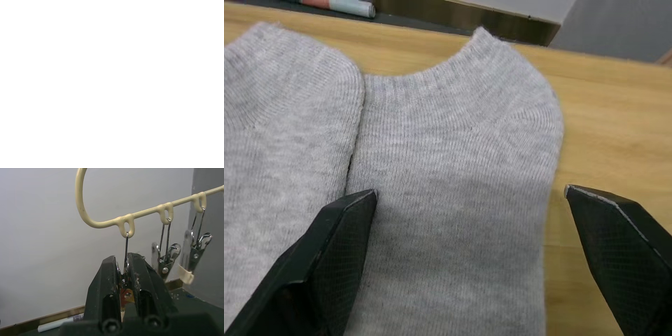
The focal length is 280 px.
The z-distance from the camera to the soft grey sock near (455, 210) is 9.5 cm.
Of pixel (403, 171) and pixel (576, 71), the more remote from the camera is pixel (576, 71).
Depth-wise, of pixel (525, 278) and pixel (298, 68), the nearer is pixel (525, 278).
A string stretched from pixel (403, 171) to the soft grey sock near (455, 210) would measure 2.4 cm.
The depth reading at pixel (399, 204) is 9.7 cm.
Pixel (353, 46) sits 12.7 cm from the camera.
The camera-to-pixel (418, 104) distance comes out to 11.2 cm.
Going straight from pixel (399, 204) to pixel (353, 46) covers 8.1 cm.
